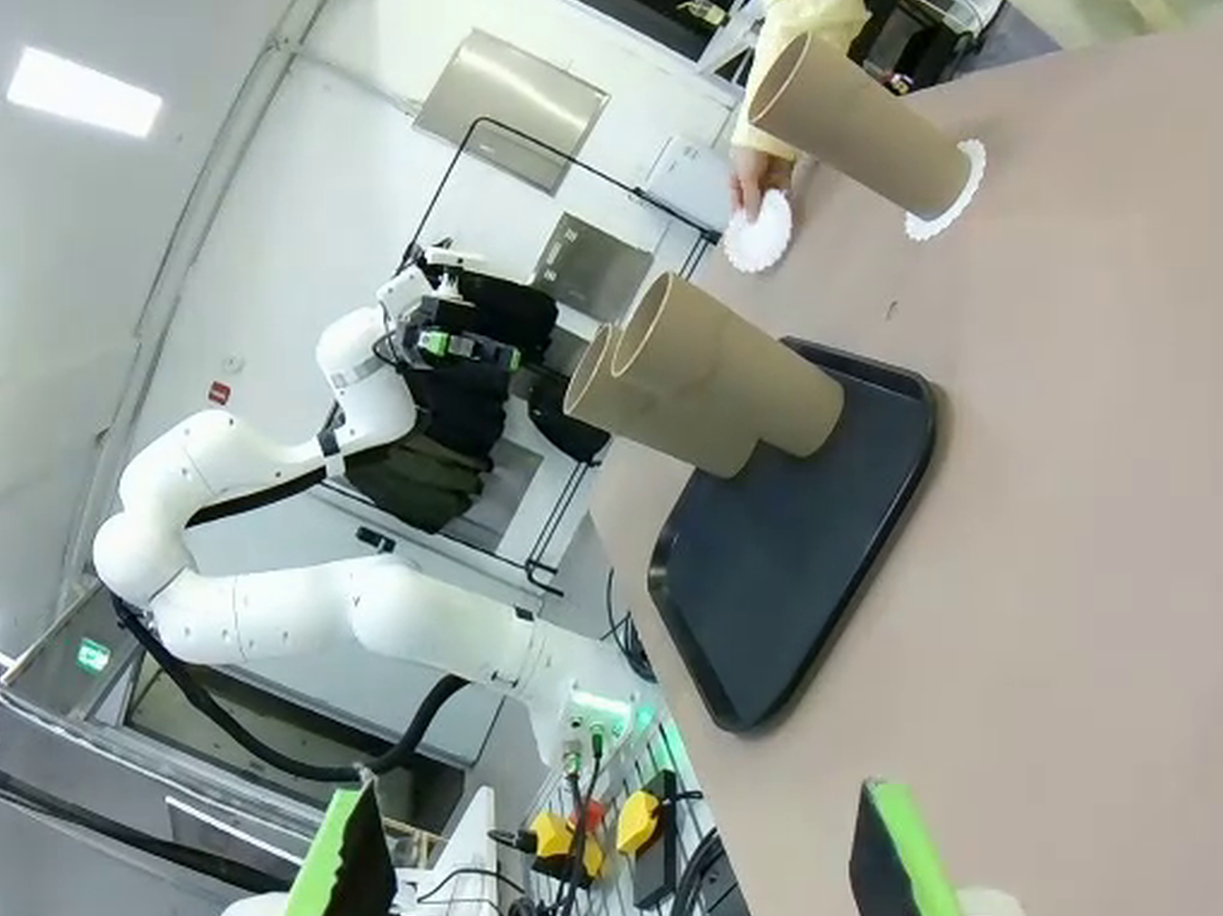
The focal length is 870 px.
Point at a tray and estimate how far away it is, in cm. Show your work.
Location: (799, 559)
Endpoints: (692, 677), (877, 363)
Size in the image = √((877 − 692)² + (677 − 363)²) = 364 px
Physical size ≈ 26.5 cm
Depth = focal length × physical size ÷ size in the image = 870 × 26.5 ÷ 364 = 63.3 cm
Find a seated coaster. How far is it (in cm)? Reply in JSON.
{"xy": [972, 159], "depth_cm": 56.8}
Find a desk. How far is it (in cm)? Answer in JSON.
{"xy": [1173, 559], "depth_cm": 29.7}
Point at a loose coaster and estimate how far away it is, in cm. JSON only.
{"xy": [761, 240], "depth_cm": 93.6}
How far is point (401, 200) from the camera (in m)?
3.923
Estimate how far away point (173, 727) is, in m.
4.701
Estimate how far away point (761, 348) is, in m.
0.589
